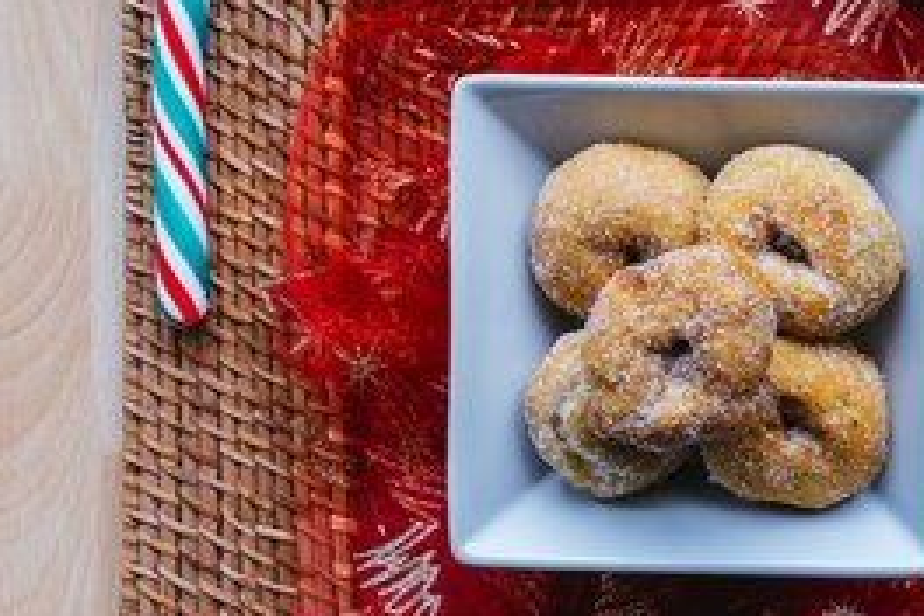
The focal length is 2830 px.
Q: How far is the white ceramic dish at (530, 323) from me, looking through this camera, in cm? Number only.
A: 81.3
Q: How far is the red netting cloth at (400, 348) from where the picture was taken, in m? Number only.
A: 0.829
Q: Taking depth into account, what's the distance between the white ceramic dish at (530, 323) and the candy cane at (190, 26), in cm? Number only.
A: 13.7
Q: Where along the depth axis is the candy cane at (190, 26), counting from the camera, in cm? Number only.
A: 83.6
